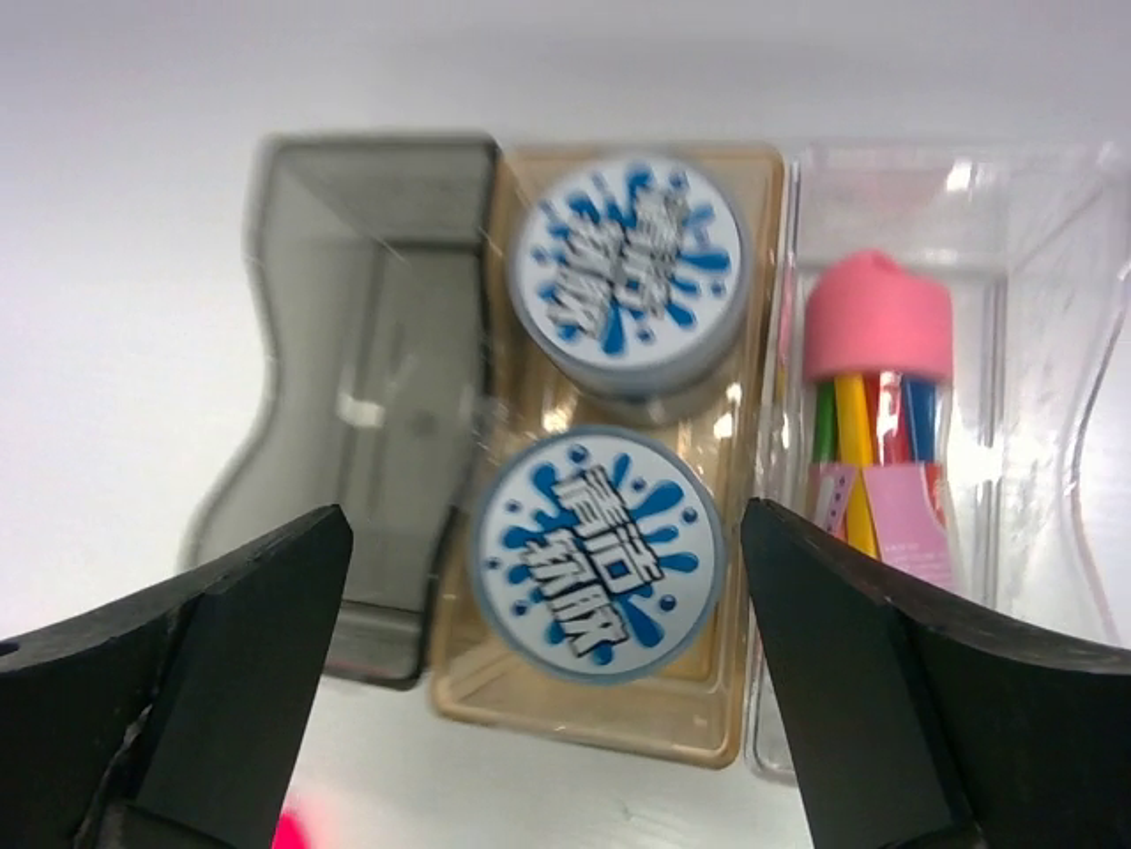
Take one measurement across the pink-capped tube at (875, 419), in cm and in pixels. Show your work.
Physical size ≈ 4.0 cm
Edge pixels: (812, 420), (948, 418)
Size in the image = √((948 − 812)² + (420 − 418)²) = 136 px
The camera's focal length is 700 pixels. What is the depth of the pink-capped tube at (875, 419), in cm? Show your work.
Depth = focal length × physical size / size in the image = 700 × 4.0 / 136 = 20.6 cm
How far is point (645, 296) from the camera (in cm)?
17.9
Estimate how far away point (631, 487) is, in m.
0.172
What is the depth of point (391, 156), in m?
0.217
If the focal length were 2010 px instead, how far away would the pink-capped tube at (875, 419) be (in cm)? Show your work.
Depth = focal length × physical size / size in the image = 2010 × 4.0 / 136 = 59.1 cm
